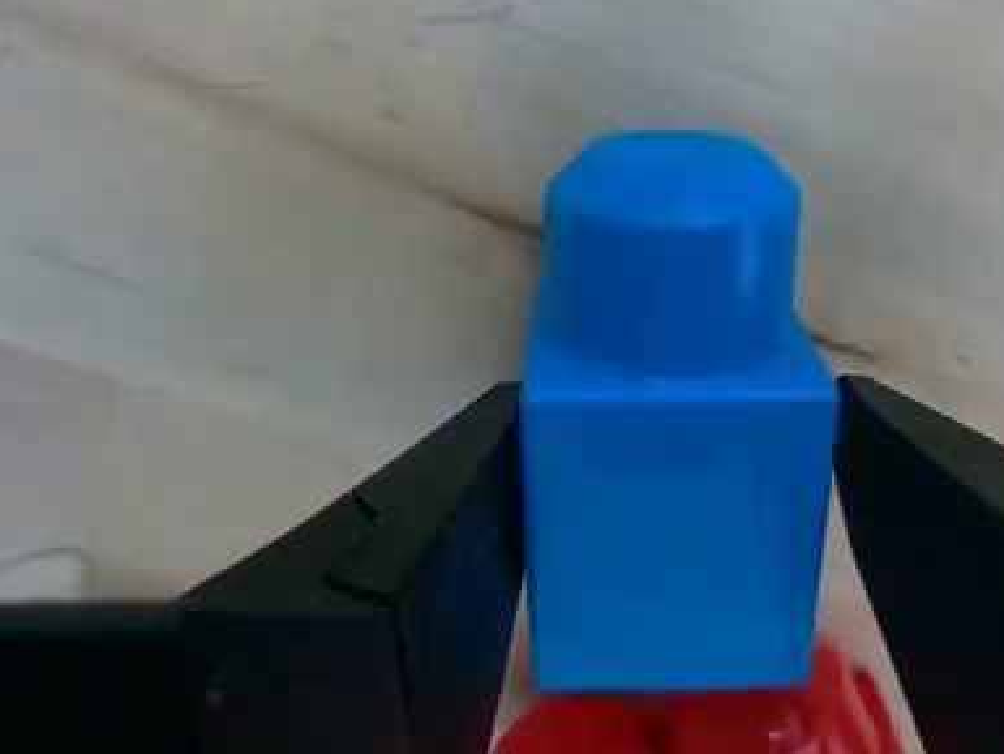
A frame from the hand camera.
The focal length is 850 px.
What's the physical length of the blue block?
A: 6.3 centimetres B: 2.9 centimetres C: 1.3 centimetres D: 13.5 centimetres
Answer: A
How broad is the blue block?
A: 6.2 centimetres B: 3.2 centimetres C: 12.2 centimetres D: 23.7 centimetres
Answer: B
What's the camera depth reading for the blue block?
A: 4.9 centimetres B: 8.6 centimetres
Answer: B
